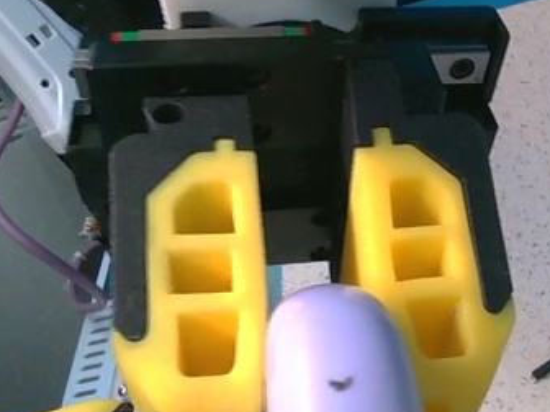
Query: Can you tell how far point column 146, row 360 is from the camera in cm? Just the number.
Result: 10.3
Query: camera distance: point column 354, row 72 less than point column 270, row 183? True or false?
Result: True.
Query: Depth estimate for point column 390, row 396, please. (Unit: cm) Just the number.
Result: 8.6
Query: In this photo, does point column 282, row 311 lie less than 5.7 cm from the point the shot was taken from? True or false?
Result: False.
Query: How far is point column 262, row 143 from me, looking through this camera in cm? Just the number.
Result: 14.7
